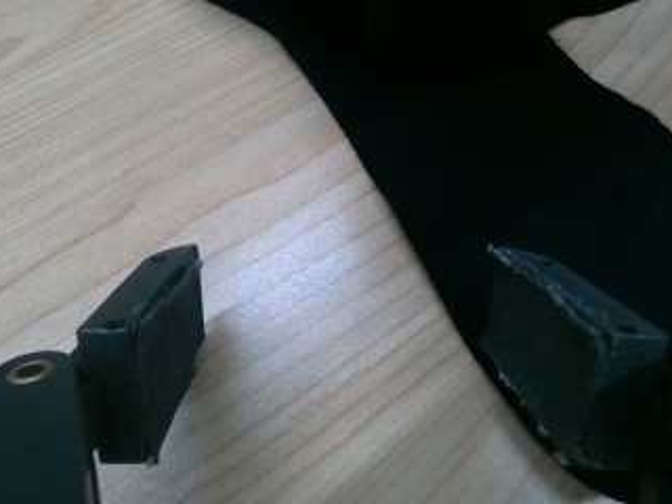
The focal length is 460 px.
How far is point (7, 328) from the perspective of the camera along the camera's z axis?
4.07 inches

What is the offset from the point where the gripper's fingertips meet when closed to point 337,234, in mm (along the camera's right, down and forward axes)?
(-1, -12, 6)

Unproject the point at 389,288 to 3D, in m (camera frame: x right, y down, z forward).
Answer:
(0.013, 0.009, 0.113)

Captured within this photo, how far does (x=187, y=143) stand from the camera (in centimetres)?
13.4

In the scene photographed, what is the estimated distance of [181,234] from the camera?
0.389 feet

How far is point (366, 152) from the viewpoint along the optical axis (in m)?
0.133

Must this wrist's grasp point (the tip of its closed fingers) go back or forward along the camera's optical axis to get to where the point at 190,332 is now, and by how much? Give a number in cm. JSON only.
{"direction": "back", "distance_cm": 3.3}

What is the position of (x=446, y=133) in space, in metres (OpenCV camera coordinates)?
(0.030, -0.033, 0.127)

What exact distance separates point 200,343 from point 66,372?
4.1cm

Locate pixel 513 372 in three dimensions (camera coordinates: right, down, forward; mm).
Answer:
(33, 23, 88)

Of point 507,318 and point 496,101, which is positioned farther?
point 496,101

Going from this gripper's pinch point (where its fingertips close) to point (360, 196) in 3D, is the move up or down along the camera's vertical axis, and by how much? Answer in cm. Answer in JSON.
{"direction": "up", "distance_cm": 2.3}

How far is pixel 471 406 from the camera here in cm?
10.0

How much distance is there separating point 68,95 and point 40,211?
4.6 cm

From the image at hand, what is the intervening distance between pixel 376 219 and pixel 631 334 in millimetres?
69

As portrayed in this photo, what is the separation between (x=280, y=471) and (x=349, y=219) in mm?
63

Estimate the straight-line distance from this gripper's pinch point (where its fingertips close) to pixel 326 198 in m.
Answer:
0.026

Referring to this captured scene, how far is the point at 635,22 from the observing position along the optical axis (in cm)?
16.9

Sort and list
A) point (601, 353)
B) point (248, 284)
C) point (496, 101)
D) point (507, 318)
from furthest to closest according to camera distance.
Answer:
point (496, 101), point (248, 284), point (507, 318), point (601, 353)

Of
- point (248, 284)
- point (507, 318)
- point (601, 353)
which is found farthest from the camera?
point (248, 284)

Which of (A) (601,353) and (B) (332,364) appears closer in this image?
(A) (601,353)

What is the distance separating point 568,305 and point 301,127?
0.093m

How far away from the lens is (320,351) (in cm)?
10.4

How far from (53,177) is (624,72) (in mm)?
182

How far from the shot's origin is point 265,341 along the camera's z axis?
0.345ft

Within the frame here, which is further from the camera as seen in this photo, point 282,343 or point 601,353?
point 282,343

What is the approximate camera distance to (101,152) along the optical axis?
0.132 m
